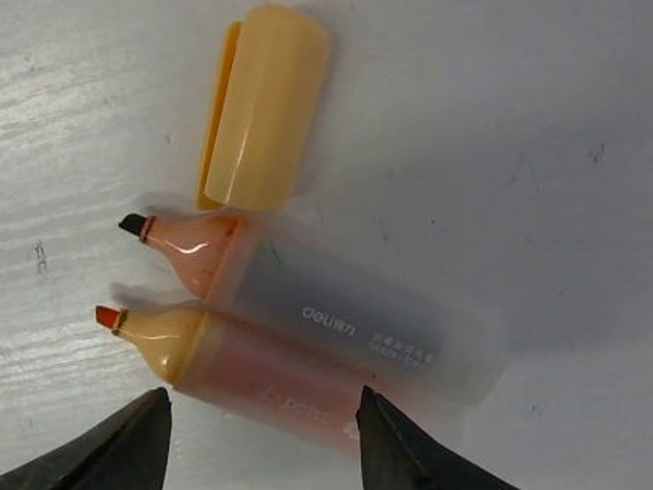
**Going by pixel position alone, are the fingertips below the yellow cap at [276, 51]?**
Yes.

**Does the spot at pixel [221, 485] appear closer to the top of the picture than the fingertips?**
No.

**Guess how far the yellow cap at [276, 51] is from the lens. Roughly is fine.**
0.12 meters.

